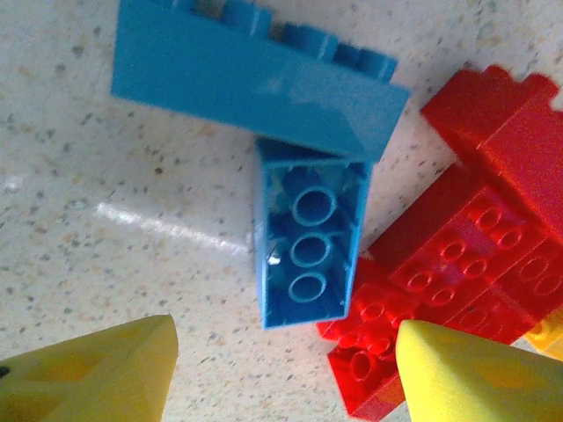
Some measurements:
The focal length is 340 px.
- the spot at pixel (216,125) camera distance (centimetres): 10.6
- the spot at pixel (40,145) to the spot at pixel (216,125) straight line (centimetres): 5.1
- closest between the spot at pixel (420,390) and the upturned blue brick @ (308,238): spot at pixel (420,390)
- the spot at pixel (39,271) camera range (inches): 4.7
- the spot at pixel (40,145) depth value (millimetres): 99
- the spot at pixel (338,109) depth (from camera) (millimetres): 78
